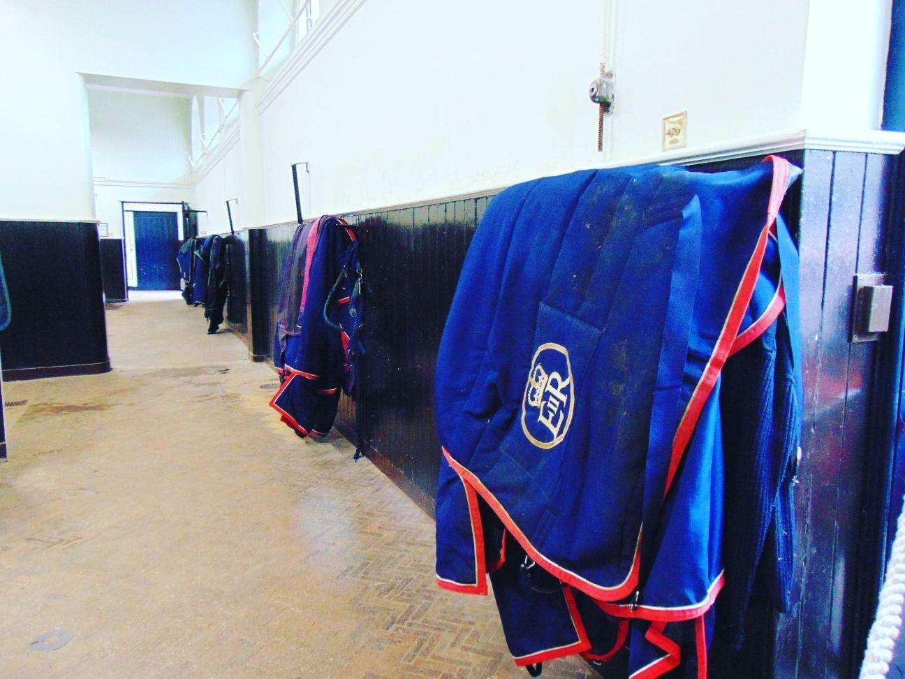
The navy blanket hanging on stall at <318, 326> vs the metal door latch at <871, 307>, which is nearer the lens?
Closer: the metal door latch
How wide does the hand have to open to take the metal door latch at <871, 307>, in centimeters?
7.9 cm, roughly.
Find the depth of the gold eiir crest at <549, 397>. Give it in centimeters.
It's roughly 140.9 cm from the lens.
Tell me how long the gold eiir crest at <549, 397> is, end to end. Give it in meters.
0.204 m end to end.
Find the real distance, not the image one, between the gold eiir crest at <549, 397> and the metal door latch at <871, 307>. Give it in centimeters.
roughly 67.4 cm
